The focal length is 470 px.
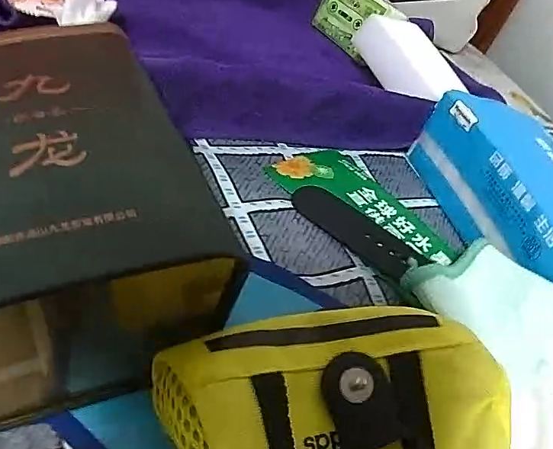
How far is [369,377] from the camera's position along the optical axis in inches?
4.61

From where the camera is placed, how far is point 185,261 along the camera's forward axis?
0.313 feet

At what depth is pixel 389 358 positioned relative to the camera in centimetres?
12.3

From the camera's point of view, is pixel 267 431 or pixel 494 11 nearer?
pixel 267 431

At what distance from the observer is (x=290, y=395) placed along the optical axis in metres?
0.11

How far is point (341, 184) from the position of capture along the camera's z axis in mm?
230

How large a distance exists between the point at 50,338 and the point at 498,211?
20.5 centimetres

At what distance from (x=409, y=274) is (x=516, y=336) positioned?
4.9cm

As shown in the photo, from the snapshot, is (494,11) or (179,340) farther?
(494,11)

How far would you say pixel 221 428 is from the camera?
0.323ft

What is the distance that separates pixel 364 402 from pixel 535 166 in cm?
16.6

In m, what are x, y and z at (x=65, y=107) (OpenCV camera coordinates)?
(-0.056, -0.035, 0.117)

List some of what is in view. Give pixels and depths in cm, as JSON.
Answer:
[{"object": "yellow zip pouch", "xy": [318, 412], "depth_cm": 11.1}, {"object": "dark green box", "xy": [36, 224], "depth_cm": 8.8}, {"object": "purple towel", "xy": [235, 33], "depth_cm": 32.3}]

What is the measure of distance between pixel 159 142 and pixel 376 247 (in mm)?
116

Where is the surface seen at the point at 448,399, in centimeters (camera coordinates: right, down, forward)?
(5.1, 4.8, 12.3)

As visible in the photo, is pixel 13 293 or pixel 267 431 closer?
pixel 13 293

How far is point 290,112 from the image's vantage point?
22.9cm

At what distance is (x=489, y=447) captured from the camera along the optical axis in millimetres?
120
